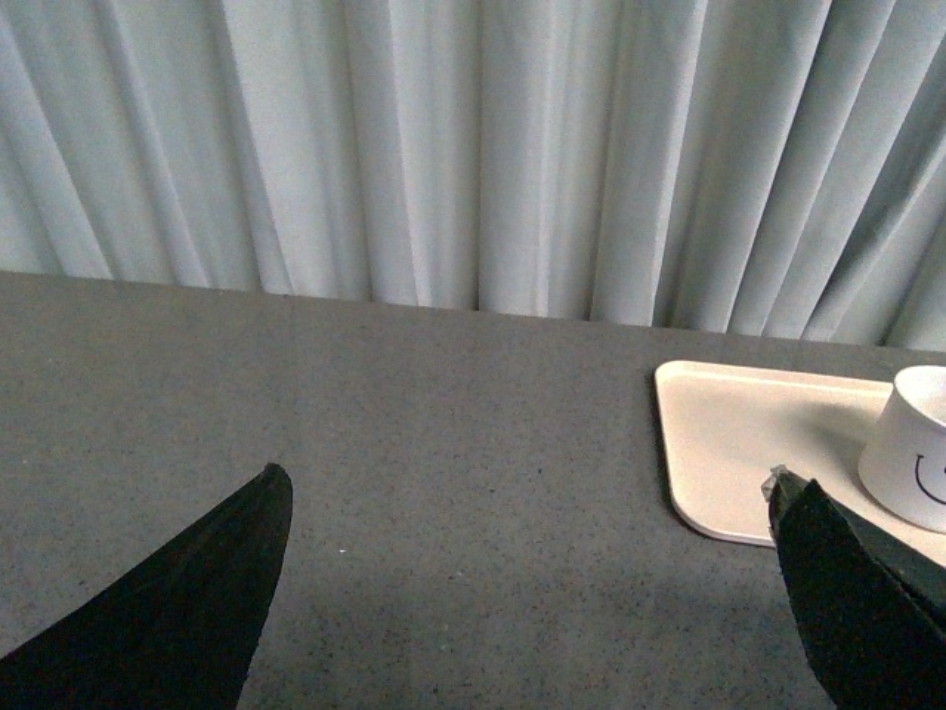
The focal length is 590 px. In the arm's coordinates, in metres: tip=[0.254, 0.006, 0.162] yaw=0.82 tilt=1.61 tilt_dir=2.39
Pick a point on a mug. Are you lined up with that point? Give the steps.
Mug: at (902, 466)
Spot straight below the gripper: below the image
Error right in the image ≈ 0.292 m
Error up in the image ≈ 0.242 m
Image right, in the arm's axes = (cos(yaw), sin(yaw)) = (cos(0.82), sin(0.82)) = (0.682, 0.731)
Image up, in the arm's axes = (-sin(yaw), cos(yaw)) = (-0.731, 0.682)
Move = error right × image right + error up × image up = 0.292 × (0.682, 0.731) + 0.242 × (-0.731, 0.682) = (0.022, 0.378) m
Goal = tip + move = (0.254, 0.006) + (0.022, 0.378) = (0.276, 0.384) m
Length of the move = √(0.022² + 0.378²) = 0.379 m
Lined up (within 0.02 m)? 0.379 ≥ 0.02, so no
